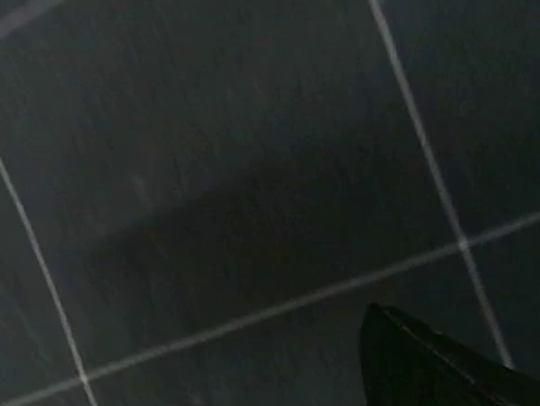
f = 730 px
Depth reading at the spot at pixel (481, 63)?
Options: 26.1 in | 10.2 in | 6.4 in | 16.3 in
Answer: 6.4 in
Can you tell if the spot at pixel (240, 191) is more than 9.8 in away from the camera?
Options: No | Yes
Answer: No
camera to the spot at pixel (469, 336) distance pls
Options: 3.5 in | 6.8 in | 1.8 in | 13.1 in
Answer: 6.8 in
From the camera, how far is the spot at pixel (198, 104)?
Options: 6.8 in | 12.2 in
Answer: 6.8 in
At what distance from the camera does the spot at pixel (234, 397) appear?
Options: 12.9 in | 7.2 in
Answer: 7.2 in
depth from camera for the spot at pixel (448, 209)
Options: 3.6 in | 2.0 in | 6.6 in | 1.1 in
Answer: 6.6 in
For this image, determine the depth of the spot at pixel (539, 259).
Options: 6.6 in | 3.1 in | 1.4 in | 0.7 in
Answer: 6.6 in
